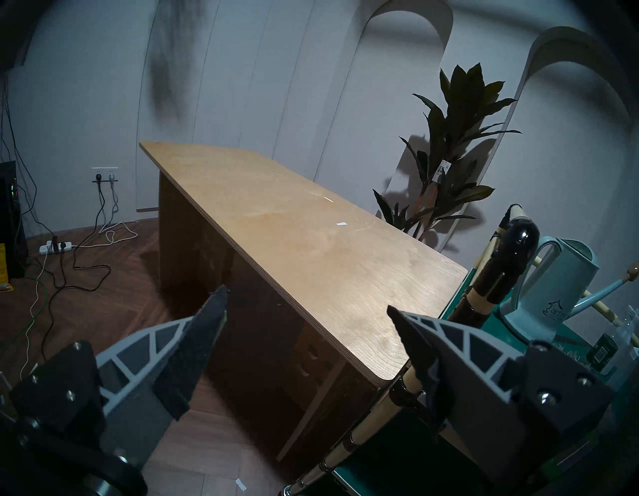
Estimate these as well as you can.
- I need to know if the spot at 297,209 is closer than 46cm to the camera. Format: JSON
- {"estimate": false}
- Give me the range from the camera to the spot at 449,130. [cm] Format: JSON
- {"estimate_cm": 117.3}
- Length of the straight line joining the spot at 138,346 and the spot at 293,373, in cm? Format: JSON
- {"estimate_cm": 99.2}
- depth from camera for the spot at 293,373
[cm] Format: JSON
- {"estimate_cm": 93.7}
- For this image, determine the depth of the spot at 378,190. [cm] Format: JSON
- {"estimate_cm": 190.8}
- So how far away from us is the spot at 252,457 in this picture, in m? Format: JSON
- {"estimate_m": 0.728}
